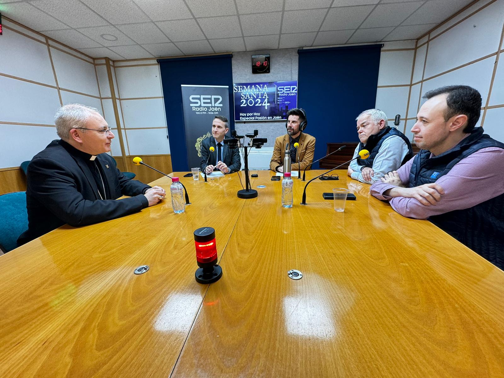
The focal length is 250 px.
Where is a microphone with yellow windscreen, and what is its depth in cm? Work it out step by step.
Location: (360, 156)
Edge pixels: (301, 201), (367, 150)
Size in the image = sqrt((367 - 301)^2 + (201 - 150)^2) = 83 px
Physical size ≈ 45.6 cm
Depth = focal length * physical size / size in the image = 250 * 45.6 / 83 = 137.3 cm
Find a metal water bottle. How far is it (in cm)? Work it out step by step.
Location: (287, 159)
Edge pixels: (286, 171), (287, 143)
Size in the image = sqrt((287 - 286)^2 + (171 - 143)^2) = 28 px
Physical size ≈ 20.9 cm
Depth = focal length * physical size / size in the image = 250 * 20.9 / 28 = 186.6 cm
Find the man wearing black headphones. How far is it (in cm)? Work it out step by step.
Location: (292, 138)
Edge pixels: (283, 171), (302, 109)
Size in the image = sqrt((302 - 283)^2 + (171 - 109)^2) = 65 px
Physical size ≈ 68.6 cm
Depth = focal length * physical size / size in the image = 250 * 68.6 / 65 = 263.8 cm
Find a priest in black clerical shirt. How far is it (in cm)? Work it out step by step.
Location: (80, 177)
Edge pixels: (20, 245), (106, 123)
Size in the image = sqrt((106 - 20)^2 + (245 - 123)^2) = 149 px
Physical size ≈ 79.1 cm
Depth = focal length * physical size / size in the image = 250 * 79.1 / 149 = 132.7 cm
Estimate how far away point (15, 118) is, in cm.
270.3
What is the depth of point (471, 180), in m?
1.068
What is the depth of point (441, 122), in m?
1.229
